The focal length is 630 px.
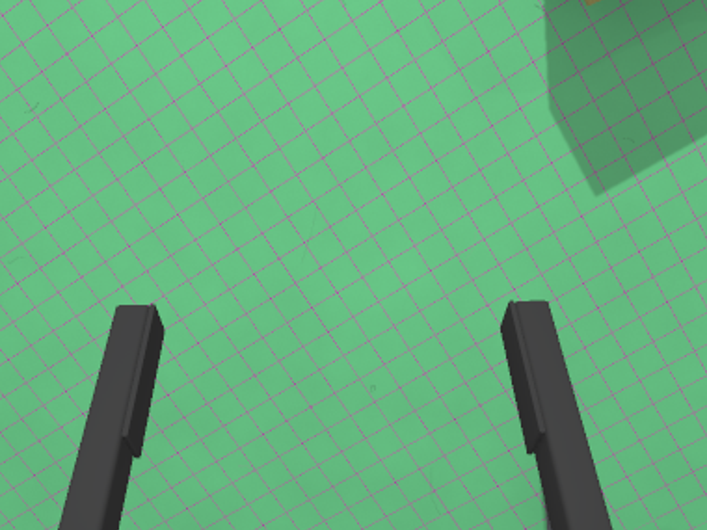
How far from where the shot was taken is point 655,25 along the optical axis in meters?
0.220

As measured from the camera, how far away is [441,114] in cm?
22.7

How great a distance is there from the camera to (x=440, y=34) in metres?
0.220

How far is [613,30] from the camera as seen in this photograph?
0.722ft

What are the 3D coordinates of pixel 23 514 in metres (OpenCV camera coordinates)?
(-0.139, 0.105, 0.266)

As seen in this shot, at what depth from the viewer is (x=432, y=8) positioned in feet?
0.716

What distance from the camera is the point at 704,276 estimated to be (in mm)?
241

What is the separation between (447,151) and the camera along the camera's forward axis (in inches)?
9.05

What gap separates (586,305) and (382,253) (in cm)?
8.0

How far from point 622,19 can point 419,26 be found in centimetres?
6.9

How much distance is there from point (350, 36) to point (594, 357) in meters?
0.151

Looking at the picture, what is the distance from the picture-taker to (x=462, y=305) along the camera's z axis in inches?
9.59

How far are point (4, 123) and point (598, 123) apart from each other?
0.215m

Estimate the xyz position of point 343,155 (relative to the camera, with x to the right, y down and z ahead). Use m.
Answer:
(-0.004, -0.040, 0.230)

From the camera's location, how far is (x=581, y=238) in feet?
0.779

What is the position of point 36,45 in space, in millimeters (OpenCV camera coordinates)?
(-113, -78, 221)
